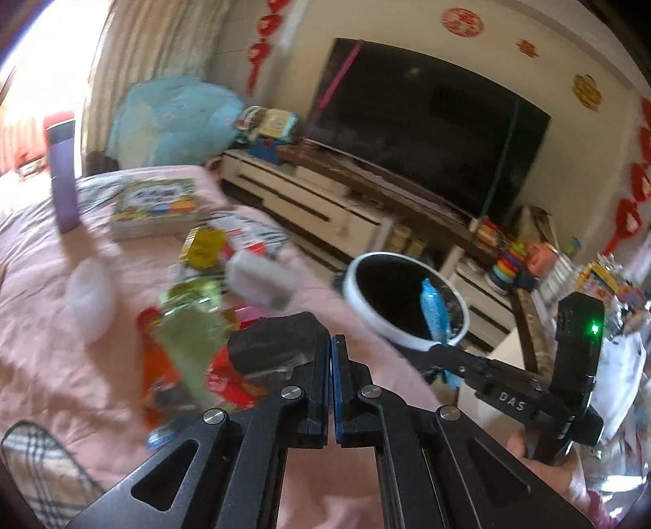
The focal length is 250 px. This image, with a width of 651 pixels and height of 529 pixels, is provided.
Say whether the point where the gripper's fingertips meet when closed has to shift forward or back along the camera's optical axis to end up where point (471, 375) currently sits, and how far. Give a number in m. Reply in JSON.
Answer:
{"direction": "forward", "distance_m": 0.033}

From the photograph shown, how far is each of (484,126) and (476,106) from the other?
0.362 ft

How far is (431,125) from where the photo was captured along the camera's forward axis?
39.79 inches

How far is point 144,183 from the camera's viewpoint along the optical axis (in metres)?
0.43

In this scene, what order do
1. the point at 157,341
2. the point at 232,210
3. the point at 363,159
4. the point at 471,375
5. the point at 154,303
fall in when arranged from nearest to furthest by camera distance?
1. the point at 471,375
2. the point at 157,341
3. the point at 154,303
4. the point at 232,210
5. the point at 363,159

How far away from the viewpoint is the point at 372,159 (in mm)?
1257

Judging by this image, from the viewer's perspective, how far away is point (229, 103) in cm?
134.2

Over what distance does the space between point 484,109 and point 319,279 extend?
1192mm

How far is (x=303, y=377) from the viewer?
0.301 ft

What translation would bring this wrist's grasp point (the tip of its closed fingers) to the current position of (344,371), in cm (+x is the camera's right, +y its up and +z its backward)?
(0.6, 0.0, 3.9)

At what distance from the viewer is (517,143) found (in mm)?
798

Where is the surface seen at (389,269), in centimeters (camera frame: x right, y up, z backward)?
(11.4, 1.8, -46.6)

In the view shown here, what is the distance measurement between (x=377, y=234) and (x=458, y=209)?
450 millimetres

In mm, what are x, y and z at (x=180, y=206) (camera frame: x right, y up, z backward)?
(-282, 137, -401)

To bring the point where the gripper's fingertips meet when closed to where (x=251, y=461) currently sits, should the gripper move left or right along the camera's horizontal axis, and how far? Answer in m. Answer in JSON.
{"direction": "left", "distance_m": 0.019}

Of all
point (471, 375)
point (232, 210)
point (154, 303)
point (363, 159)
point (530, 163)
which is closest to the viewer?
point (471, 375)

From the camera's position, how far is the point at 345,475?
18.3 cm

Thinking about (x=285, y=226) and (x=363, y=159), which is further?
(x=285, y=226)

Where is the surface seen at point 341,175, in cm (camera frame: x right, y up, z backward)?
(5.6, 50.9, -116.3)

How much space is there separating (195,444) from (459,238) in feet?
3.85

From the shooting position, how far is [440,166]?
1.09 meters

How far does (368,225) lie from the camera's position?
1.19 meters

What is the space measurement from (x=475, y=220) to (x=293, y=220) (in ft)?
3.20

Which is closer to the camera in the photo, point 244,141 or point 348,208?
point 348,208

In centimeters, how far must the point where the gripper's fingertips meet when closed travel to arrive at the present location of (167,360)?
18.4

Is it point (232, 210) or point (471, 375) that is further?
point (232, 210)

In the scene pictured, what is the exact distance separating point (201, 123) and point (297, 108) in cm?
66.4
